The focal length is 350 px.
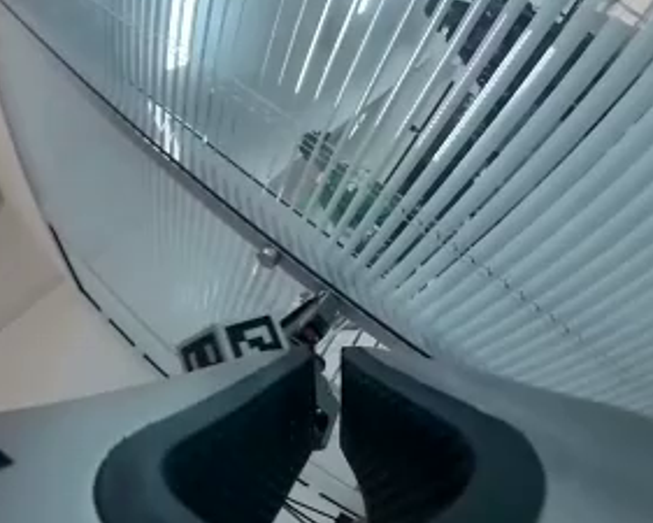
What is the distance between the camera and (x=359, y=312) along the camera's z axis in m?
0.44

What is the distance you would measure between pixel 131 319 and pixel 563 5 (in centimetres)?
167.3

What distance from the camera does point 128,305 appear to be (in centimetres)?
126.2

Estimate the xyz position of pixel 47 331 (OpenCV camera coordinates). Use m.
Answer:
(-1.796, 0.545, 1.992)

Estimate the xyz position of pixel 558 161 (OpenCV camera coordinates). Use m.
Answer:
(0.171, -0.065, 0.223)

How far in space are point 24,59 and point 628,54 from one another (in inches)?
40.28

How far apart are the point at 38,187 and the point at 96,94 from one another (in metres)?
0.93

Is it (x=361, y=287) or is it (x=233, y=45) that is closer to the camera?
(x=233, y=45)

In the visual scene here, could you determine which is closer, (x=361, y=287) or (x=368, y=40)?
(x=368, y=40)

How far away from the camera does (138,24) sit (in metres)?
0.33

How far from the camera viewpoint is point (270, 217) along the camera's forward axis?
0.43 meters

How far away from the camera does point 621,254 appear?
24.2cm

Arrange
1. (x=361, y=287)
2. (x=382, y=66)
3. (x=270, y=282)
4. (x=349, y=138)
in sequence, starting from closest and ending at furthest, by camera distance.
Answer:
(x=382, y=66) < (x=349, y=138) < (x=361, y=287) < (x=270, y=282)

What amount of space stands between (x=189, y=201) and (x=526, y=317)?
1.526ft

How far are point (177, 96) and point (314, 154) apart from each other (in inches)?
7.94

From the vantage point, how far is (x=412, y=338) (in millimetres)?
440

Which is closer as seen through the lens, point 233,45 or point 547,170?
point 547,170

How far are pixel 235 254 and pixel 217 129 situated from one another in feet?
0.68

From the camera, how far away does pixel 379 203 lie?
0.33 metres

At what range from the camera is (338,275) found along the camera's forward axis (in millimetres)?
434

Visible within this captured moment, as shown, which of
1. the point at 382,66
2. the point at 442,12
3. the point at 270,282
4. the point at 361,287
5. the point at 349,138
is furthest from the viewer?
the point at 270,282

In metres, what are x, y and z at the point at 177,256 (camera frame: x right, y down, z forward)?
(-0.288, -0.001, 0.660)

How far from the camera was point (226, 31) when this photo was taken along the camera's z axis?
283 mm
